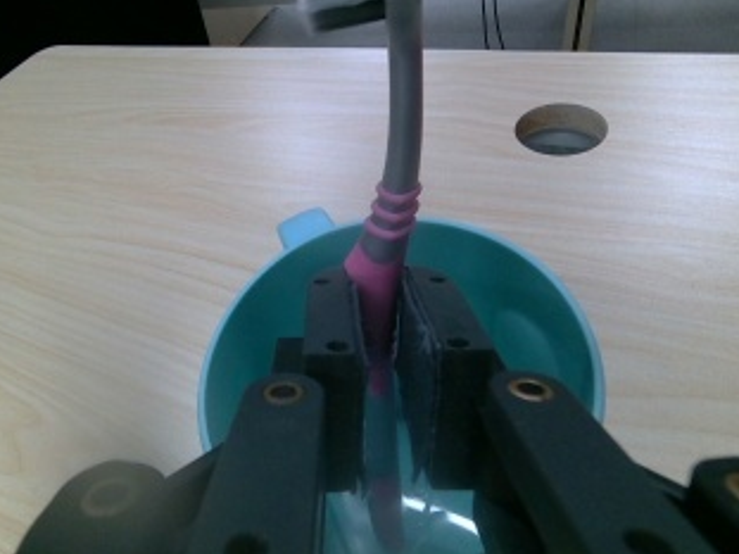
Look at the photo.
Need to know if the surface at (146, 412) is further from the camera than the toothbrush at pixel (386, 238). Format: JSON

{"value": true}

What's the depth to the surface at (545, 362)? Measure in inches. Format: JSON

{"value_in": 5.4}

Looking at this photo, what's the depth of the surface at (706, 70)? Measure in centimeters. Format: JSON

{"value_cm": 32.0}

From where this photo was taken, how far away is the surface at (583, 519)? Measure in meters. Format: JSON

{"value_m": 0.051}

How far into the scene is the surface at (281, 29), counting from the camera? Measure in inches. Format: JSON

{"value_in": 77.2}

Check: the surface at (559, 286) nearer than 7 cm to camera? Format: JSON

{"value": false}

